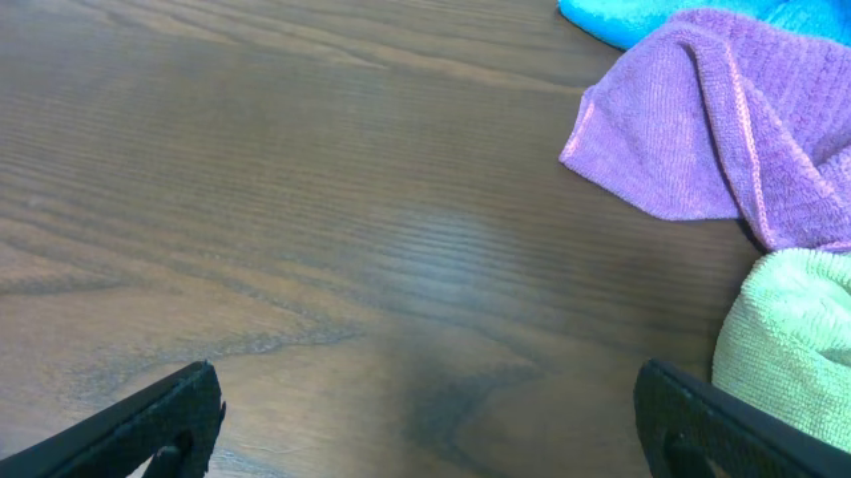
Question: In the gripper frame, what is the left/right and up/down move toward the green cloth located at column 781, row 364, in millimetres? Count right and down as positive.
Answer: (+138, +42)

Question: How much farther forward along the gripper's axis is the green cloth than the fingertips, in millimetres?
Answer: 58

